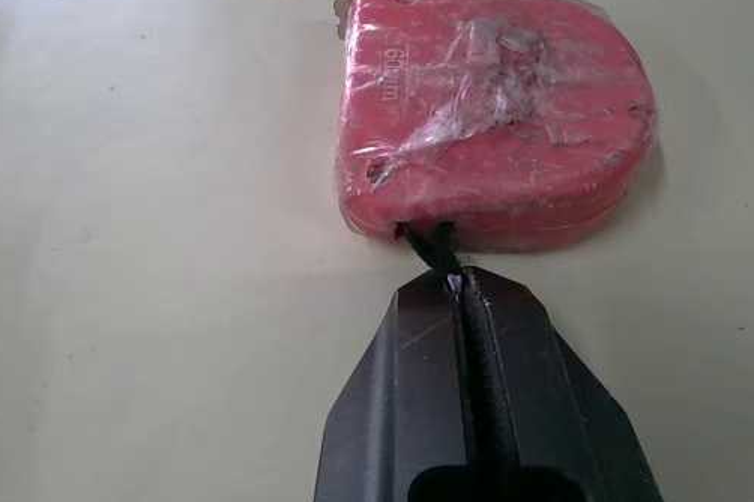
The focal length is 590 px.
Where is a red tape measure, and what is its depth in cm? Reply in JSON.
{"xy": [497, 114], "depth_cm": 10.0}
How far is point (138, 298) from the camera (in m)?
0.097
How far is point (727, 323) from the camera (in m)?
0.094
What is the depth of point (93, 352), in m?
0.092
